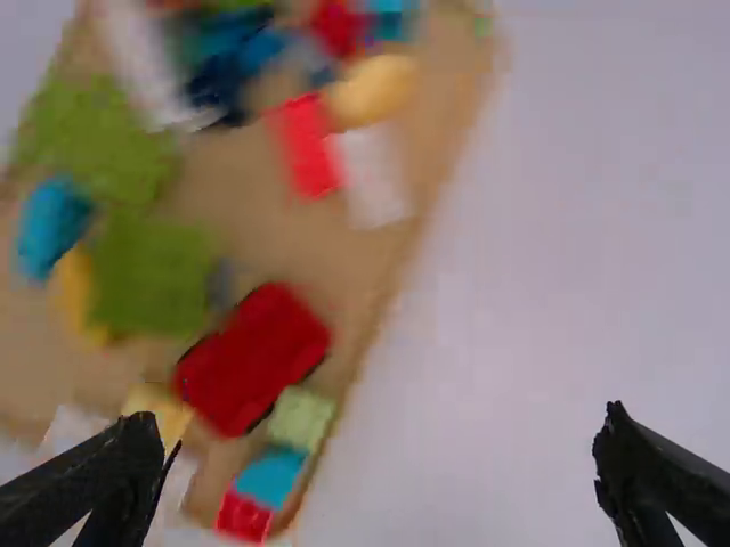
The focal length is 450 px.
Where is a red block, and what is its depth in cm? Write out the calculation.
Location: (300, 122)
Edges: (292, 99), (325, 194)
Size in pixels = √((325 − 292)² + (194 − 99)²) = 101 px
Actual size ≈ 6.5 cm
Distance from the camera = focal length × actual size ÷ size in pixels = 450 × 6.5 ÷ 101 = 29.0 cm
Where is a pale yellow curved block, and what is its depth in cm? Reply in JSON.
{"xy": [376, 88], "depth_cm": 26.7}
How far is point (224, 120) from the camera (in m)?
0.288
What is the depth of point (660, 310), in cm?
29.4
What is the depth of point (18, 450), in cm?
29.6
